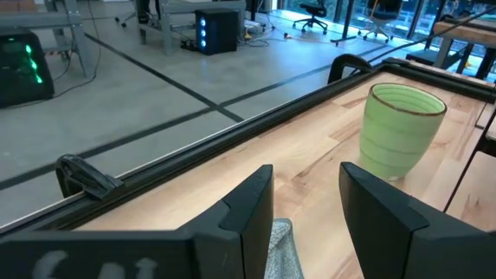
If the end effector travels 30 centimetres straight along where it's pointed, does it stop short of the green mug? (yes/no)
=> no
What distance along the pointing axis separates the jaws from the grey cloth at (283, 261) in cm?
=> 8.7
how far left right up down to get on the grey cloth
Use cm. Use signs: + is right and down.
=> -0.7, 13.2
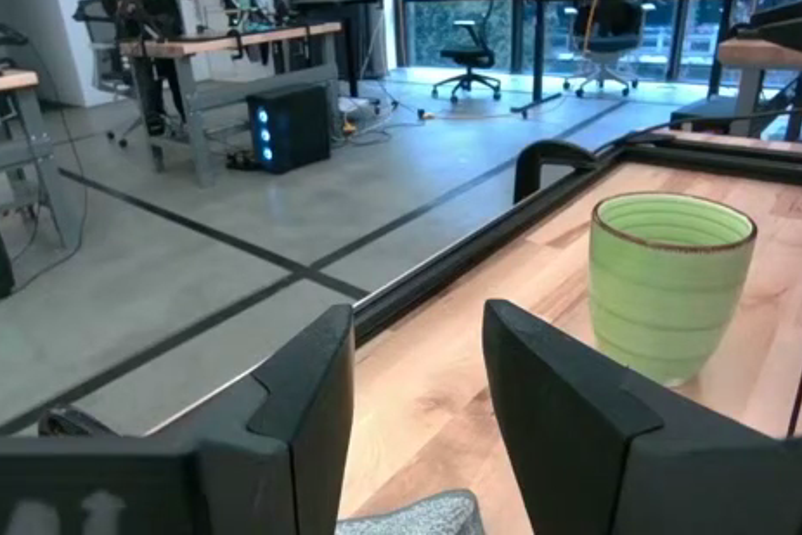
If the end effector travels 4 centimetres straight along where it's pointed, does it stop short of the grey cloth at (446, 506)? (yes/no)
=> yes
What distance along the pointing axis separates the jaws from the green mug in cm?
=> 18.3
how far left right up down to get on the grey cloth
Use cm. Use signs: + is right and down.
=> 2.7, 15.2
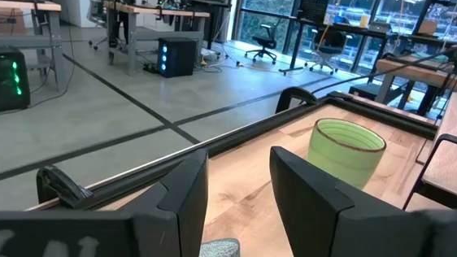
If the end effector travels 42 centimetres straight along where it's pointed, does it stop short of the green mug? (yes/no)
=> no
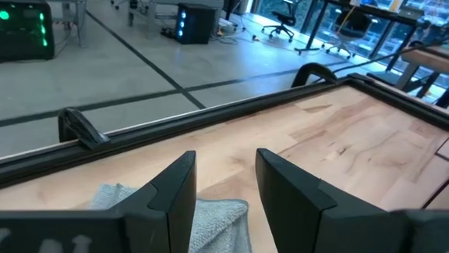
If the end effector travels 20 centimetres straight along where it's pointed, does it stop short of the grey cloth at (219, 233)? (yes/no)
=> no
